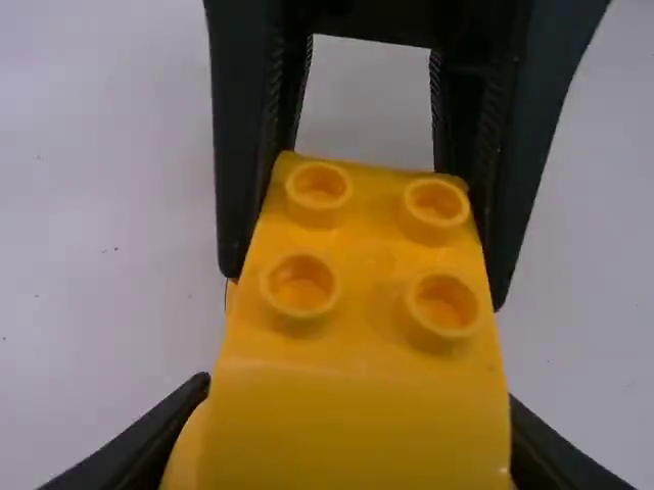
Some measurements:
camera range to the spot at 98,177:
0.151 metres
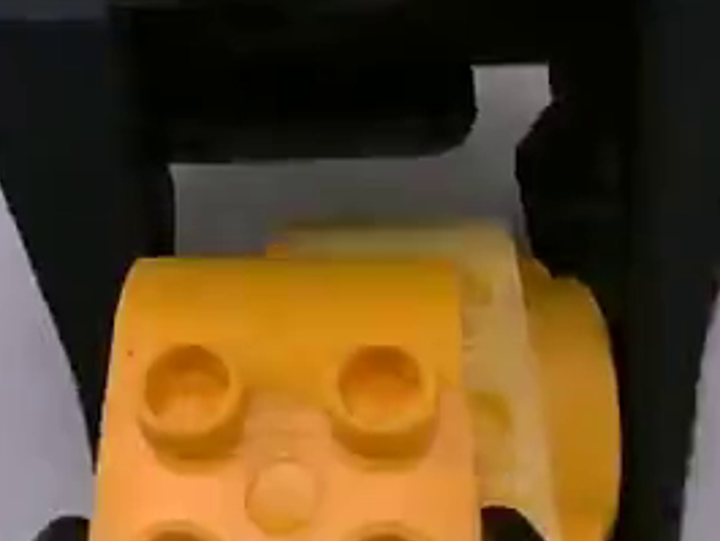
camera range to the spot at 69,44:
0.117 metres
